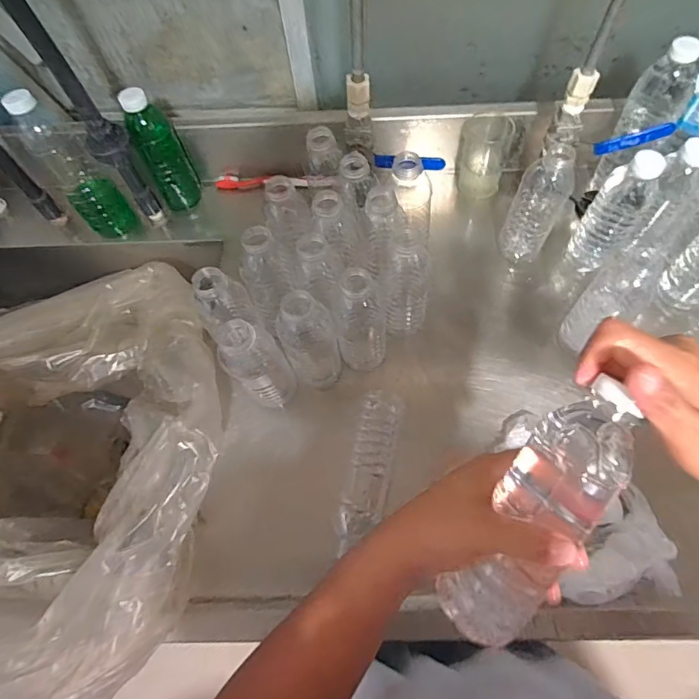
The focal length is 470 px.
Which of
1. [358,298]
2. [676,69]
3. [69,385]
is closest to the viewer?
[358,298]

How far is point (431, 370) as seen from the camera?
58.1 cm

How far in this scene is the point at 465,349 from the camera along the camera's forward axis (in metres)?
0.58

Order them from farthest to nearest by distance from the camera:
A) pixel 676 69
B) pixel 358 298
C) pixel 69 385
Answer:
pixel 69 385, pixel 676 69, pixel 358 298

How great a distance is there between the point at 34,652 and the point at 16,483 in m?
0.51

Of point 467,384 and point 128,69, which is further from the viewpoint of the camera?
point 128,69

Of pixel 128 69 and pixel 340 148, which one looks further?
pixel 128 69

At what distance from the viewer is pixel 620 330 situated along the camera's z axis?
0.26 metres

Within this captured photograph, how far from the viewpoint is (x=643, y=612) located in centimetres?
46.3

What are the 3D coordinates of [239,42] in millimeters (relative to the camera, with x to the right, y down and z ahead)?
(-160, -447, 658)

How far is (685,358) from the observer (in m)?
0.25

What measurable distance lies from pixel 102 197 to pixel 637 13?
785 mm

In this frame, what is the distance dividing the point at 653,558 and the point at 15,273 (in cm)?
99.4

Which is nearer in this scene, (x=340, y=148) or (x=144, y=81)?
(x=340, y=148)

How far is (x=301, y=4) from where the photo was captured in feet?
1.86

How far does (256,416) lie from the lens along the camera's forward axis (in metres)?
0.56

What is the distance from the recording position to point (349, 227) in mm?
521

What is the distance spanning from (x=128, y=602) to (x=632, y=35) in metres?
0.91

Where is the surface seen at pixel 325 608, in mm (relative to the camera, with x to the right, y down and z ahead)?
(-15, 165, 313)

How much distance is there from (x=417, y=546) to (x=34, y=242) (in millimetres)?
795

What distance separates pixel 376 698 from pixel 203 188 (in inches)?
26.66

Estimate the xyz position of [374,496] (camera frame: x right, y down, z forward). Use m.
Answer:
(0.026, 0.150, 0.494)

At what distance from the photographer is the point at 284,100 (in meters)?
0.74
